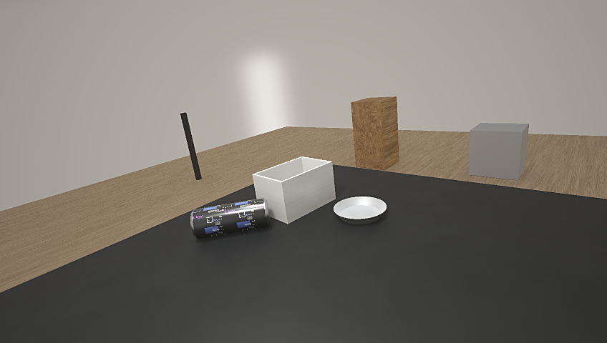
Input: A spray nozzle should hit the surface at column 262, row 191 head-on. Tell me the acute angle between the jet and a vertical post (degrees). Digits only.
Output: 90
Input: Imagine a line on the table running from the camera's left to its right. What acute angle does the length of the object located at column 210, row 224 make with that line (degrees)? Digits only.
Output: 8
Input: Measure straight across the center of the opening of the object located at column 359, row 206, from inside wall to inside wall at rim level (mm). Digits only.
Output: 92
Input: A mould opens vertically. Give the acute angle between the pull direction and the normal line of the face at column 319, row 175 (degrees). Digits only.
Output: 90
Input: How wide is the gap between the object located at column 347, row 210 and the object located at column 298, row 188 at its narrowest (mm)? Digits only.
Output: 41
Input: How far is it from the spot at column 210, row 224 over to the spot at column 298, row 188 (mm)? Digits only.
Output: 167
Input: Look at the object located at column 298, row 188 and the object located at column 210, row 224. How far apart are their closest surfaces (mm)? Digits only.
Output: 7
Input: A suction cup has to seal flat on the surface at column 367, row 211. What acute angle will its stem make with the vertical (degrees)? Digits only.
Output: 0
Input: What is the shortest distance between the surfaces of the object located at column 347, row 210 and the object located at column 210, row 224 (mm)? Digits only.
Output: 117
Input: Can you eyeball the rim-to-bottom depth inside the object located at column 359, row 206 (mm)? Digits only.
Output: 14
